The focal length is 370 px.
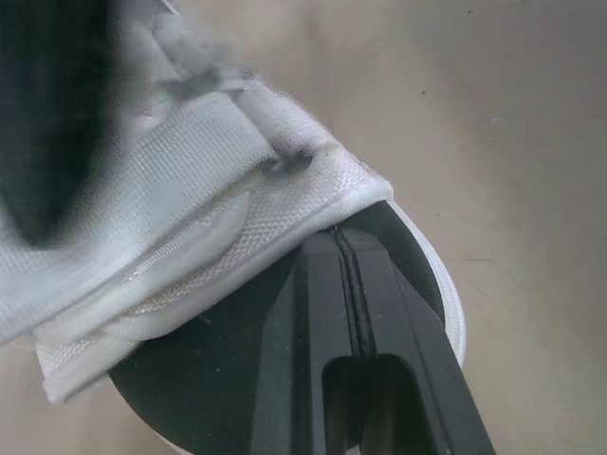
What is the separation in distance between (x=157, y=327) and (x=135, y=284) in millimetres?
14

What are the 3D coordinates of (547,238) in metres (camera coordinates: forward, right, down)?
(0.099, 0.065, 0.003)

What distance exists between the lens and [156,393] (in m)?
0.10

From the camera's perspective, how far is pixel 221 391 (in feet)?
0.30

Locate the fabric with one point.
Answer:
(217,209)

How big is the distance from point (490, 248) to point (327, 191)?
0.05m

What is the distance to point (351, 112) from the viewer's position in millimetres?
150

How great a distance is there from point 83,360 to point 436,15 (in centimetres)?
18.0

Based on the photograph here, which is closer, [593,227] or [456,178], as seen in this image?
[593,227]

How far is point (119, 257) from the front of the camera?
0.289 ft

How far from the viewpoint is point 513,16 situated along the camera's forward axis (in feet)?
0.46

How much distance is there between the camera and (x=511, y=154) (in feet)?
0.38

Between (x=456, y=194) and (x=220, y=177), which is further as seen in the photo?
(x=456, y=194)

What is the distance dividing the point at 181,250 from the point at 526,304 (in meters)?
0.09

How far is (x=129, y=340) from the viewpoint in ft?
0.32

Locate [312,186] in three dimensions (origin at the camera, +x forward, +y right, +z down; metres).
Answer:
(0.096, 0.002, -0.011)

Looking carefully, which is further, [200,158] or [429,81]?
[429,81]

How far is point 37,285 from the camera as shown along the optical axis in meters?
0.08
